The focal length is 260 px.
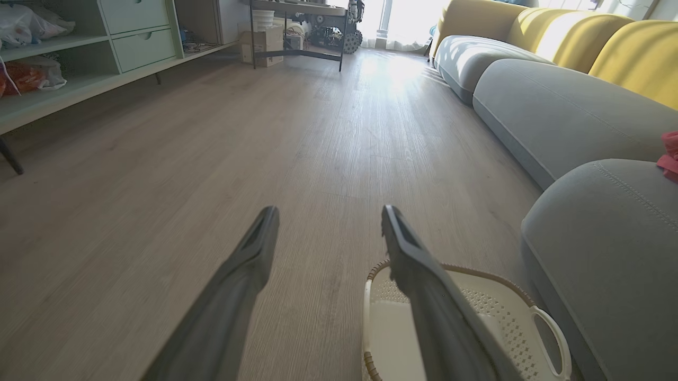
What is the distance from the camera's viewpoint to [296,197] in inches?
33.69

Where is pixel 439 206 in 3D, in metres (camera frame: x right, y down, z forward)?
(0.350, 0.080, 0.885)

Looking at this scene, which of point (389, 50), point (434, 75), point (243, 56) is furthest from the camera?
point (389, 50)

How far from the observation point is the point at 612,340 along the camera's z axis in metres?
0.391

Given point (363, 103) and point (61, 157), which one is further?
point (363, 103)

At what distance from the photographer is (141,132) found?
44.12 inches

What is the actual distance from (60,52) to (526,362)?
1936 mm

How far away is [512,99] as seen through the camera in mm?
1205

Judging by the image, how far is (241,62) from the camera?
7.293 ft

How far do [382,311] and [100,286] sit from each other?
615mm

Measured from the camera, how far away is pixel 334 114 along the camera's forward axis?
4.822 feet

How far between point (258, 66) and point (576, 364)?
2.445 metres

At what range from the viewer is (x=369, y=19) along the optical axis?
11.347ft

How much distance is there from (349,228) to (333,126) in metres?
0.717

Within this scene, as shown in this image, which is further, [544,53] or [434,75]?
[434,75]

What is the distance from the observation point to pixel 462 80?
180.4 cm

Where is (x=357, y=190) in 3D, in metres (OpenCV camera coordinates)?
(0.074, 0.027, 0.919)

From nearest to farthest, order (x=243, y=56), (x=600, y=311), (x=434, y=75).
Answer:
(x=600, y=311)
(x=243, y=56)
(x=434, y=75)

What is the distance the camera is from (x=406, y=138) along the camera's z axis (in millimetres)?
1295

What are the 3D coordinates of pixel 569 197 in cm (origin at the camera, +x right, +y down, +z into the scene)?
(49.1, 3.1, 53.0)

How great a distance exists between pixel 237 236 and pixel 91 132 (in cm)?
95.7

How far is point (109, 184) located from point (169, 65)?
0.914 m

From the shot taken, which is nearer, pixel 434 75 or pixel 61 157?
pixel 61 157
